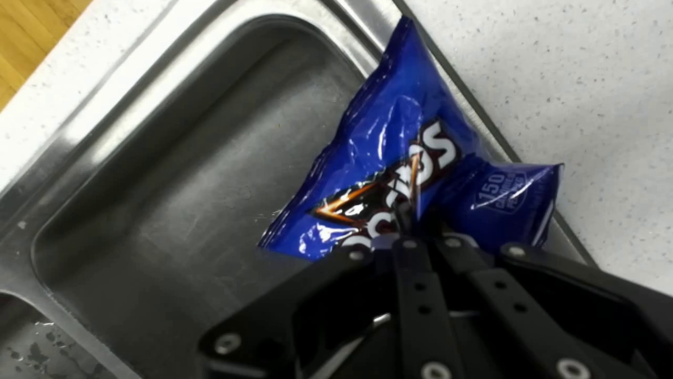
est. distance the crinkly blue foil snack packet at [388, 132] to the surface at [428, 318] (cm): 8.2
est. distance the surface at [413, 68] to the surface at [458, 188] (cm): 5.1
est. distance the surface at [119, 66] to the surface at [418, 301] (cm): 28.7
